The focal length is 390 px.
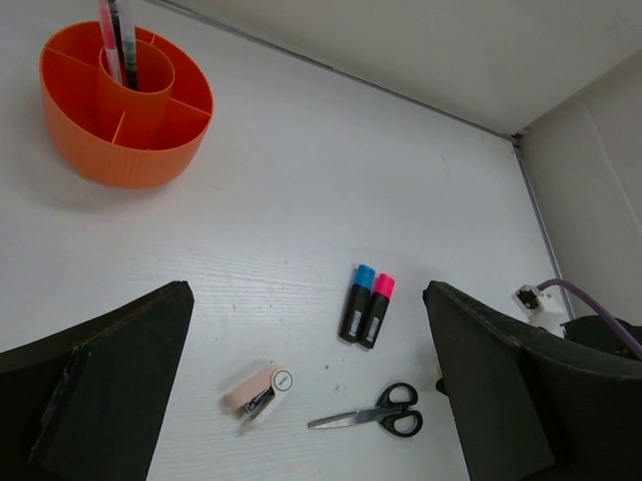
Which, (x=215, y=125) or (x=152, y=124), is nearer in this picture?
(x=152, y=124)

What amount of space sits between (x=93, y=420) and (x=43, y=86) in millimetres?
338

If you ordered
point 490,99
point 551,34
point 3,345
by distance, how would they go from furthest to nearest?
1. point 490,99
2. point 551,34
3. point 3,345

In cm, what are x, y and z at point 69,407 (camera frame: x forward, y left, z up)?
(7.9, 5.2, -3.3)

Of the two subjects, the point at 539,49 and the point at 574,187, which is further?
the point at 574,187

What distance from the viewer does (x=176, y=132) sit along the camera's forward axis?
1.353ft

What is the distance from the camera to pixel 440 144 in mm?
764

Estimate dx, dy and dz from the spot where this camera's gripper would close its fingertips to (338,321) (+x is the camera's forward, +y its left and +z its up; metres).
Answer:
(0.345, -0.024, -0.078)

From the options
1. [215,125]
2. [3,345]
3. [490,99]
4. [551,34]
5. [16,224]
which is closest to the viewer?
[3,345]

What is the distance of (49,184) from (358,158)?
1.359ft

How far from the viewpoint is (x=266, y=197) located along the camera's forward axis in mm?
509

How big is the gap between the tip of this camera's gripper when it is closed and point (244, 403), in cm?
27.6

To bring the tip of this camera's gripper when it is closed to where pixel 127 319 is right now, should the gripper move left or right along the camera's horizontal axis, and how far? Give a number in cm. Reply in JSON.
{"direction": "left", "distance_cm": 4.6}

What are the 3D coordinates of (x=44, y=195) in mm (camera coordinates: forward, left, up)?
(378, 272, 49)

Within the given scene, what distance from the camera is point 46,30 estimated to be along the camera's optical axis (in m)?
0.442

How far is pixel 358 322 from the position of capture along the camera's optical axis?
494mm

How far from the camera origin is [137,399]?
0.354 feet

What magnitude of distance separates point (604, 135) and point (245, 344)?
33.21 inches

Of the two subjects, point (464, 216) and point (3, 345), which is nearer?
point (3, 345)

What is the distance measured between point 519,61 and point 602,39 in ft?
0.453

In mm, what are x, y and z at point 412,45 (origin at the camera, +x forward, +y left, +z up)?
(672, -153, 346)

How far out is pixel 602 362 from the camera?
0.236 feet

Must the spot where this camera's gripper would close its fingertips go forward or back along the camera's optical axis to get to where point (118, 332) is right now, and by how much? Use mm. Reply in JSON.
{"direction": "back", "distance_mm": 51}

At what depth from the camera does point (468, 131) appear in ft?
2.746

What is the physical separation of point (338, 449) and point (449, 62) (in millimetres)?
664

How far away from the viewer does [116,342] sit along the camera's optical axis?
0.319 feet

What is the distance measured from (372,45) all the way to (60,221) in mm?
549
